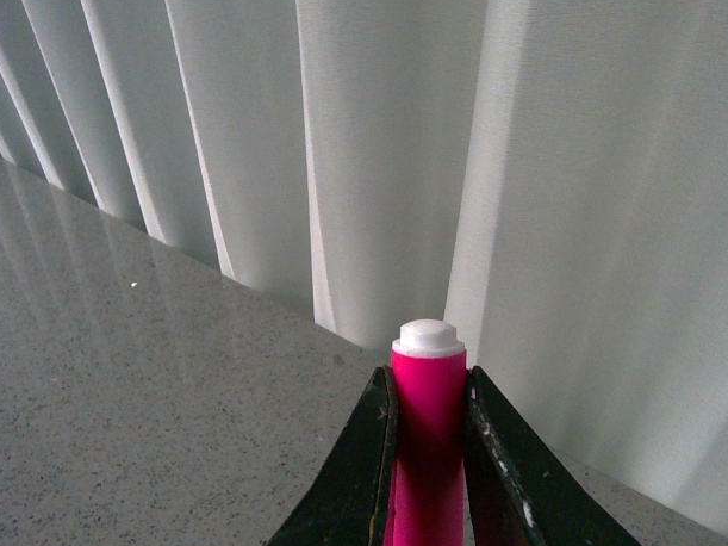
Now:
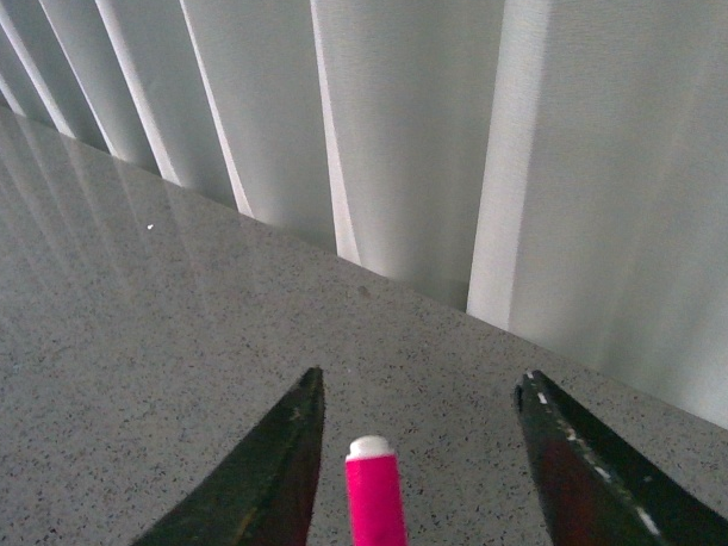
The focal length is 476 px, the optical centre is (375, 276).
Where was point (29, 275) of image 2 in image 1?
[8, 329]
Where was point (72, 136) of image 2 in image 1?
[61, 187]
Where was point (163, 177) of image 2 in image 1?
[150, 234]
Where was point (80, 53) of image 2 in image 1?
[80, 116]
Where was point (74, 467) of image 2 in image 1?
[42, 533]
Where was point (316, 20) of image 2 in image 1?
[307, 120]
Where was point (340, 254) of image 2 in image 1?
[317, 321]
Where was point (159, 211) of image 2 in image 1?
[143, 269]
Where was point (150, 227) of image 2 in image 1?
[134, 284]
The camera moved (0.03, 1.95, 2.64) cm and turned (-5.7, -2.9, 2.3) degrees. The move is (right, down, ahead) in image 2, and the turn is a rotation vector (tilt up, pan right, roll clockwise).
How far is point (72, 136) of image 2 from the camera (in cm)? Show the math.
Same point in image 1: (61, 187)
Lens distortion: small
Without the rotation = (61, 187) rotated by (5.7, 2.9, -2.3) degrees = (84, 153)
Parallax in y = 153 − 136 = 17 px
Pixels from centre = 153 − 276 = -123 px
Depth = (focal length × move down − pixels from centre × move ahead) ÷ parallax = (476 × 1.95 − (-123) × 2.64) ÷ 17 = (928.2 − (-324.72)) ÷ 17 = 1252.92 ÷ 17 = 73.7 cm
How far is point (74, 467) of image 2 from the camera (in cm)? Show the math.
Same point in image 1: (42, 533)
Lens distortion: small
Without the rotation = (42, 533) rotated by (5.7, 2.9, -2.3) degrees = (100, 479)
Parallax in x = 100 − 74 = 26 px
Pixels from centre = 100 − 375 = -275 px
Depth = (focal length × move right − pixels from centre × move ahead) ÷ parallax = (476 × 0.03 − (-275) × 2.64) ÷ 26 = (14.28 − (-726)) ÷ 26 = 740.28 ÷ 26 = 28.5 cm
